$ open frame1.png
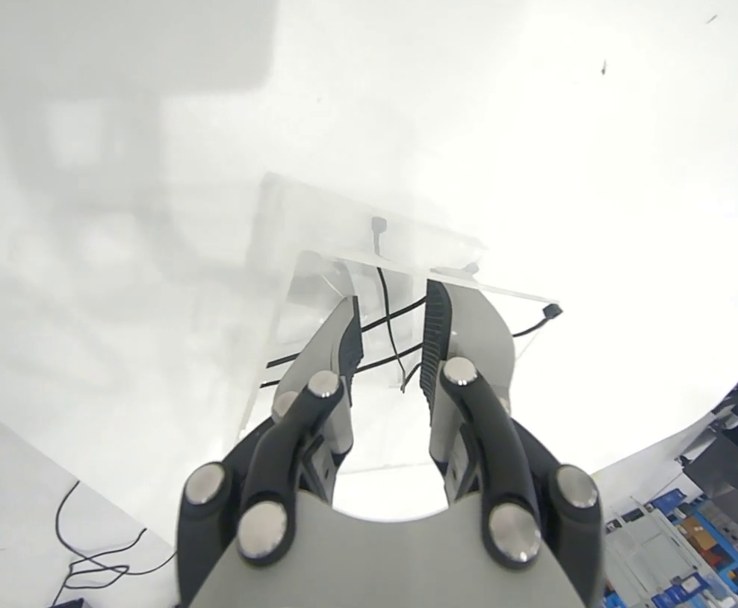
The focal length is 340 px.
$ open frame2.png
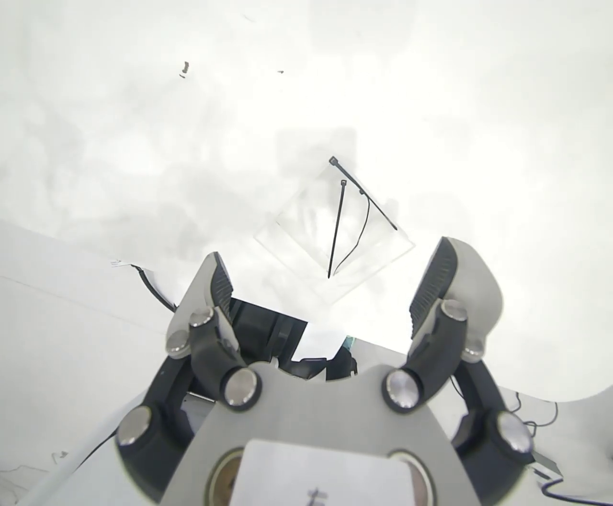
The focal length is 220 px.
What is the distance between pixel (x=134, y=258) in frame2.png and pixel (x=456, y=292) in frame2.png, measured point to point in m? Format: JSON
{"estimate_m": 0.312}
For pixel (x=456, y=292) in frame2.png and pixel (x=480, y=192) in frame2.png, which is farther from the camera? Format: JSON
{"estimate": "pixel (x=480, y=192) in frame2.png"}
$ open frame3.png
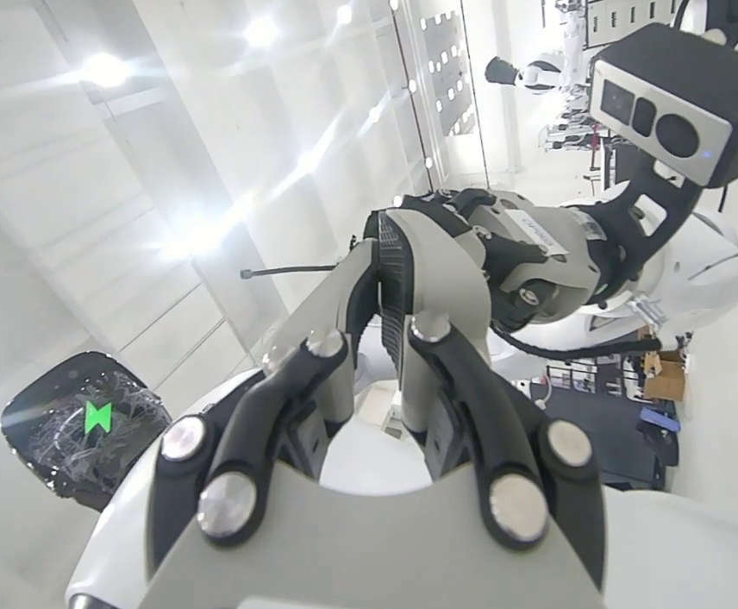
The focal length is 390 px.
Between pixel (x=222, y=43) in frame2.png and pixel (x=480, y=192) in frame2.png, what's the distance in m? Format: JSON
{"estimate_m": 0.236}
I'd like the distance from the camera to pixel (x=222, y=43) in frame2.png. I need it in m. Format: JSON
{"estimate_m": 0.160}
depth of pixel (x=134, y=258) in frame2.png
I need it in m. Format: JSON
{"estimate_m": 0.243}
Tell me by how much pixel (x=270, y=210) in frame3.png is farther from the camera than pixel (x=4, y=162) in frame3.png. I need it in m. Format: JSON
{"estimate_m": 1.818}
